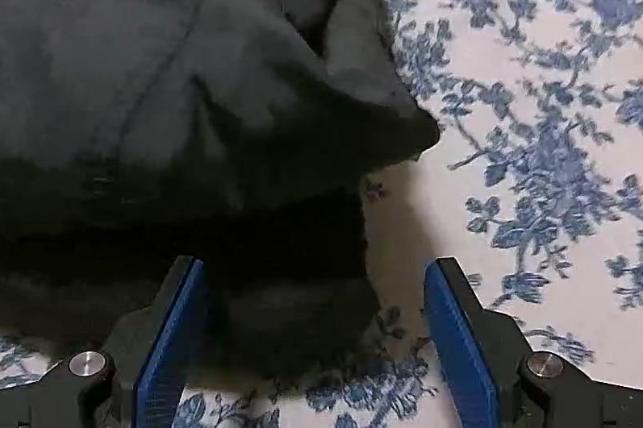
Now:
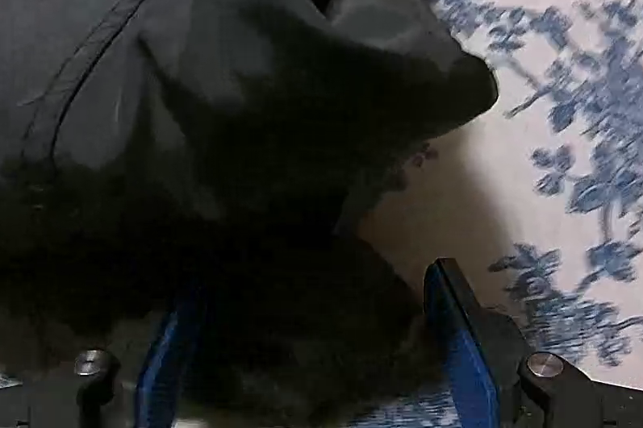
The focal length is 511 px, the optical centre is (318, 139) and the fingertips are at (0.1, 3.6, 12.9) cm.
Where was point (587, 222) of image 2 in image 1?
[506, 255]
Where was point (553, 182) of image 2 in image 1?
[481, 223]
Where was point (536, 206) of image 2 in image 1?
[466, 240]
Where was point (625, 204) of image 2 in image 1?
[539, 245]
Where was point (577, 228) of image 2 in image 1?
[497, 259]
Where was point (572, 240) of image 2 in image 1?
[492, 267]
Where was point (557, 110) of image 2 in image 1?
[491, 168]
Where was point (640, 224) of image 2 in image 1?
[549, 262]
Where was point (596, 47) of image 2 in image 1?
[533, 119]
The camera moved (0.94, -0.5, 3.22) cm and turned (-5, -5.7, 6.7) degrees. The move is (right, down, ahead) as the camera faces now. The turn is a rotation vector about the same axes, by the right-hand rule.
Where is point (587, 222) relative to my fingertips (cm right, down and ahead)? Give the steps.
Match in image 1: (506, 255)
Lens distortion: noticeable, but triangulation still works here
Corrected for the turn = (506, 255) rotated by (5, 5.7, -6.7) degrees = (573, 187)
Disparity in y = 187 - 222 = -35 px
Pixels from centre = 187 - 139 = 48 px
Depth = (focal length * move down - pixels from centre * move ahead) / disparity = (511 * (-0.5) - 48 * 3.22) / (-35) = (-255.5 - 154.56) / (-35) = -410.06 / (-35) = 11.7 cm
Right of the camera: about 6.9 cm
Down from the camera: about 2.1 cm
Offset = (right, down, depth) - fingertips = (6.9, 2.1, 11.7) - (0.1, 3.6, 12.9) = (6.8, -1.5, -1.2) cm
Would the fingertips close on that exact spot? no
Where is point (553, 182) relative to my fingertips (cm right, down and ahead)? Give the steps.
Match in image 1: (481, 223)
Lens distortion: noticeable, but triangulation still works here
Corrected for the turn = (481, 223) rotated by (5, 5.7, -6.7) degrees = (544, 157)
Disparity in y = 157 - 182 = -25 px
Pixels from centre = 157 - 139 = 18 px
Depth = (focal length * move down - pixels from centre * move ahead) / disparity = (511 * (-0.5) - 18 * 3.22) / (-25) = (-255.5 - 57.96) / (-25) = -313.46 / (-25) = 12.5 cm
Right of the camera: about 6.2 cm
Down from the camera: about 1.2 cm
Offset = (right, down, depth) - fingertips = (6.2, 1.2, 12.5) - (0.1, 3.6, 12.9) = (6.1, -2.4, -0.4) cm
Would the fingertips close on that exact spot? no
